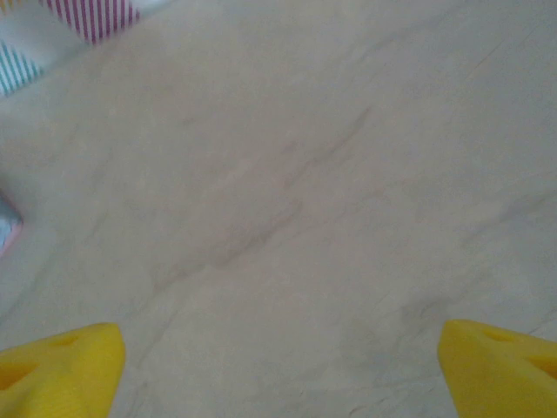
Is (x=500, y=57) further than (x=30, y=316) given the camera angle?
No

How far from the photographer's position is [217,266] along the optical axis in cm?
29.3

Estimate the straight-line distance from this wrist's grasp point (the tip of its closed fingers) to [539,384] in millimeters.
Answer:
56

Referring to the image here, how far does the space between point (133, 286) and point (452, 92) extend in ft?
1.045

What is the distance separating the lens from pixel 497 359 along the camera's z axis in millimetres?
70

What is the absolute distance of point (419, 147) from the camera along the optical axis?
0.837 ft

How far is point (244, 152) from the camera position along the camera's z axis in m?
0.314

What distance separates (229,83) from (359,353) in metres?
0.273

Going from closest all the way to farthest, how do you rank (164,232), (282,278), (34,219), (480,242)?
(480,242) < (282,278) < (164,232) < (34,219)

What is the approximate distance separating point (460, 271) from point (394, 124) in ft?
0.391

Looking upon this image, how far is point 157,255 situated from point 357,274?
0.185 m

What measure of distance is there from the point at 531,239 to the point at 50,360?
0.253 meters

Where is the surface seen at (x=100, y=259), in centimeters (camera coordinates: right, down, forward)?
(-17.7, 5.1, 34.6)

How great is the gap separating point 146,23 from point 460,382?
48.5 centimetres

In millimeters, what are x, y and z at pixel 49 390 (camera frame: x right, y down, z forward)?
(-44, 35, 66)

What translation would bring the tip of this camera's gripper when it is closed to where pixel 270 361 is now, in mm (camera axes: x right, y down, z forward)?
(-5, 78, 161)

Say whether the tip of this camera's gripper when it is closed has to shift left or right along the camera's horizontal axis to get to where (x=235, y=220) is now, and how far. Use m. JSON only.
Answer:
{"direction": "left", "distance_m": 0.035}

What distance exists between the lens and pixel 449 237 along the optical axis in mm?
231

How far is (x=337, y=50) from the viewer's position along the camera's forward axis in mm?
306

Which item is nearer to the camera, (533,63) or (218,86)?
(533,63)

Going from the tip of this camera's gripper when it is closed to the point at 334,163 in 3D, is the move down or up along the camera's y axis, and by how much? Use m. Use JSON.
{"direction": "up", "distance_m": 0.073}

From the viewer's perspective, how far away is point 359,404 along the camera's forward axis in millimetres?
224

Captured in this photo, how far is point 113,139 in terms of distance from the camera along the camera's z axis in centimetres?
38.8

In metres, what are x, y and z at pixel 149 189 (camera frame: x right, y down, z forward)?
(-0.127, -0.021, 0.347)

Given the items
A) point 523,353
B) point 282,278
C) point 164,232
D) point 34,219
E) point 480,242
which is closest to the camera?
point 523,353

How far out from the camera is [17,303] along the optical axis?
37.6 cm

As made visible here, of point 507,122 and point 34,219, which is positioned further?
point 34,219
